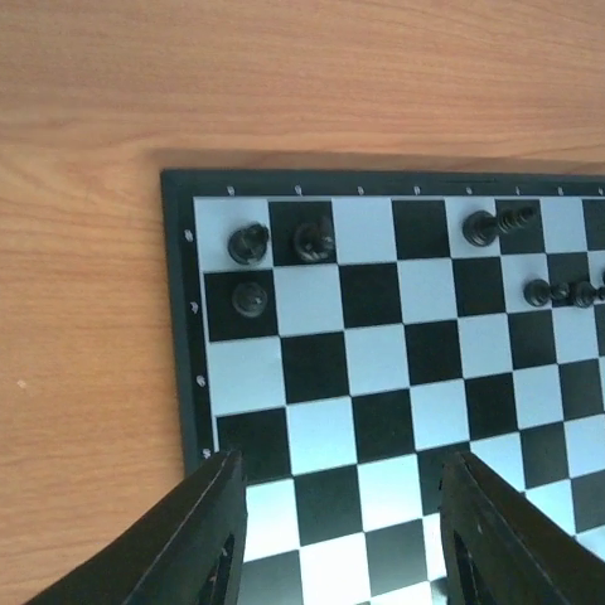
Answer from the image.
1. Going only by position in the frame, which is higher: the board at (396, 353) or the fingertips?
The board at (396, 353)
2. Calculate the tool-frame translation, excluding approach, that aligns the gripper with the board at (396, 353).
0.026 m to the right, then 0.053 m down
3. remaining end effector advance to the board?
About 0.140 m
